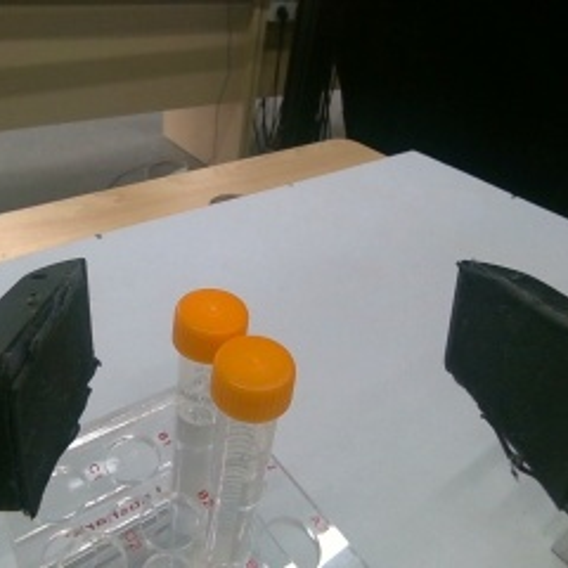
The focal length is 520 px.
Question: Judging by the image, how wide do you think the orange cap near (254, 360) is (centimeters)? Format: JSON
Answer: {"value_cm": 2.0}

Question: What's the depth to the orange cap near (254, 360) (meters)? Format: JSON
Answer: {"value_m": 0.128}

